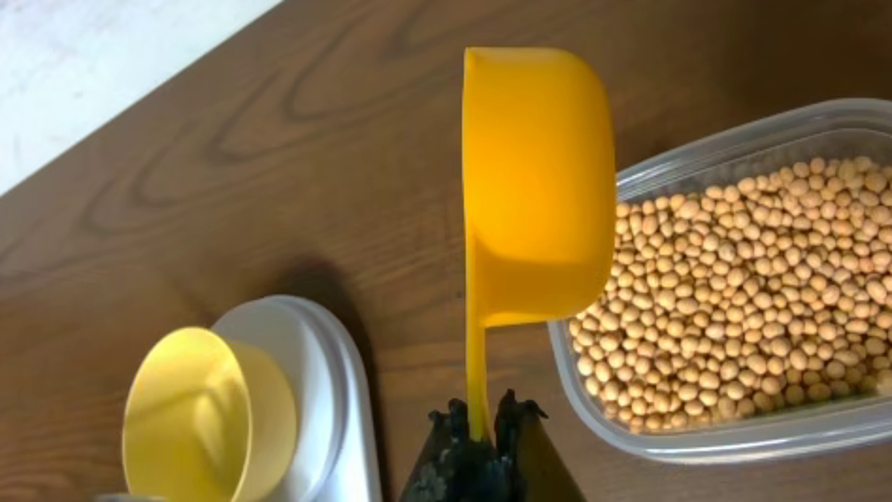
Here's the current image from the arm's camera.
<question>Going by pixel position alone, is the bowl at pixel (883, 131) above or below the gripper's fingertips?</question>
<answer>above</answer>
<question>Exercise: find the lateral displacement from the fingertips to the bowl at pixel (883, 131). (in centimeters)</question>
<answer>14.7 centimeters to the right</answer>
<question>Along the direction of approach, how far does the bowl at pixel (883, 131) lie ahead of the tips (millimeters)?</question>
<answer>143 millimeters</answer>
